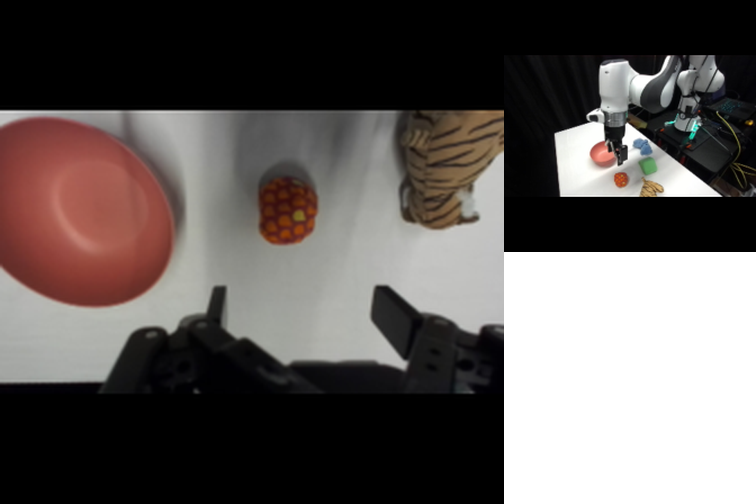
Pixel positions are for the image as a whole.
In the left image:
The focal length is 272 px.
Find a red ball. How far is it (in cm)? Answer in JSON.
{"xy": [288, 210], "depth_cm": 25.1}
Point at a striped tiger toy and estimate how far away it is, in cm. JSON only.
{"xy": [449, 167], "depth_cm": 22.4}
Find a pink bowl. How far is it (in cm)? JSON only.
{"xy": [81, 212], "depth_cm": 29.1}
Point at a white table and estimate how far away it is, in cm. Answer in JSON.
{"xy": [338, 260], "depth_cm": 32.4}
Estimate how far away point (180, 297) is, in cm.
34.0
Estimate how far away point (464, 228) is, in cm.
31.3
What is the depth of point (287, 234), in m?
0.255
